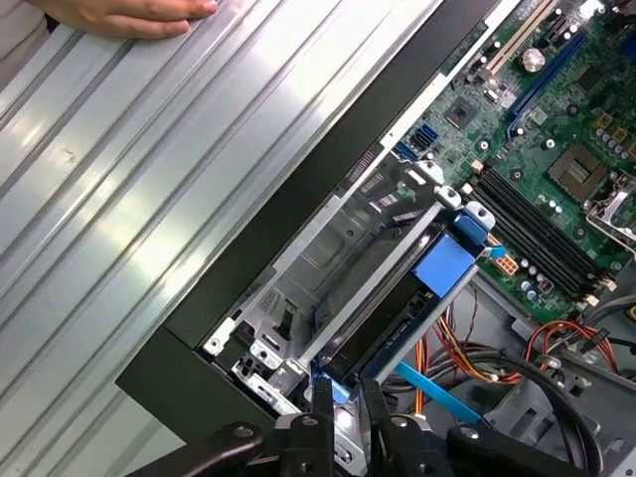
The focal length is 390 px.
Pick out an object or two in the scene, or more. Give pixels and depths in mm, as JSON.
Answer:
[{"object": "disk", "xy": [388, 329], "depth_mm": 200}]

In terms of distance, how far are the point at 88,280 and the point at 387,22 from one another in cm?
35.6

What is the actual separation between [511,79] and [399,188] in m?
0.19

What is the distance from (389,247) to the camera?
8.74 inches

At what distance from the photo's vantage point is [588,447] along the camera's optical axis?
9.36 inches

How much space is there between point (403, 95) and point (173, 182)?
24.0 centimetres

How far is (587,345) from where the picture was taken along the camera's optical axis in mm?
302

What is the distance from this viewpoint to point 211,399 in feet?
0.59

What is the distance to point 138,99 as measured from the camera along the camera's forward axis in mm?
346

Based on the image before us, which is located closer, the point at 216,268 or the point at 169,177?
the point at 216,268

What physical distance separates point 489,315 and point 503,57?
22.0 centimetres

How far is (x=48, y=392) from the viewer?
1.149ft

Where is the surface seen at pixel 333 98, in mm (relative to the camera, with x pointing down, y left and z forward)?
(-130, -14, 353)

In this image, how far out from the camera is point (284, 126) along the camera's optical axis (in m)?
0.35

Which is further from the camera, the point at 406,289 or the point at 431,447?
the point at 406,289

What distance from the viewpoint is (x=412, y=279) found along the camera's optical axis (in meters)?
0.20

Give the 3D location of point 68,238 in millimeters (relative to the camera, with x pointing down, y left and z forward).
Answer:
(-5, 223, 347)
